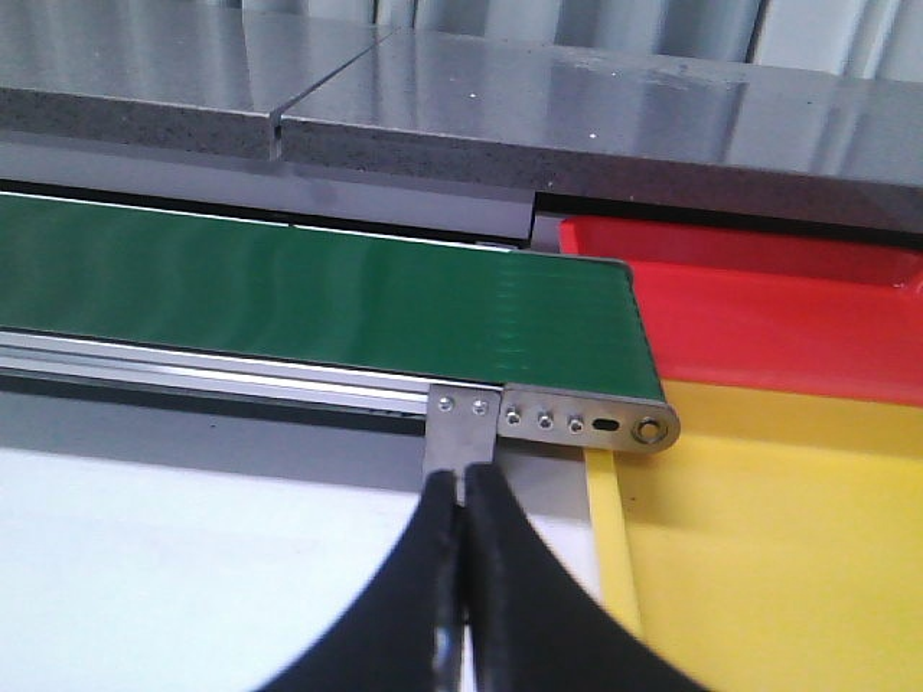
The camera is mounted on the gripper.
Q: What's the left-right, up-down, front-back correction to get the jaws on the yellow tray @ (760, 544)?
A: Right 14.0cm, down 14.4cm and forward 18.6cm
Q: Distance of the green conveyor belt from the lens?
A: 38.4cm
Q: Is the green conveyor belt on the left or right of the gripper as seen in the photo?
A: Left
